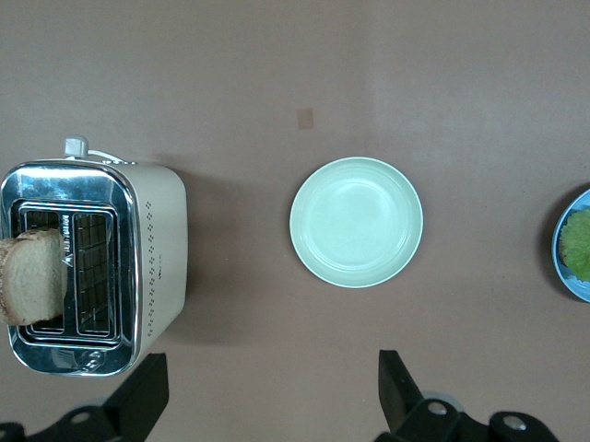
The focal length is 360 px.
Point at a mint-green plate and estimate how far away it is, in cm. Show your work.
Pixel: (357, 209)
Edges: (290, 222), (422, 222)
Size in the image = 422 - 290 = 132 px
Real size ≈ 20.0 cm
Depth = focal length * real size / size in the image = 360 * 20.0 / 132 = 54.5 cm
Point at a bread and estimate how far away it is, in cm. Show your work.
Pixel: (31, 267)
Edges: (32, 230), (32, 323)
Size in the image = 323 - 230 = 93 px
Real size ≈ 10.0 cm
Depth = focal length * real size / size in the image = 360 * 10.0 / 93 = 38.7 cm
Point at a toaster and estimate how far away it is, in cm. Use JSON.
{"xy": [117, 211], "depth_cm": 37.9}
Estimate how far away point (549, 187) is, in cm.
54.5
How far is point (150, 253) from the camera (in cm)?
41.9
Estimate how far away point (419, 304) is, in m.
0.58
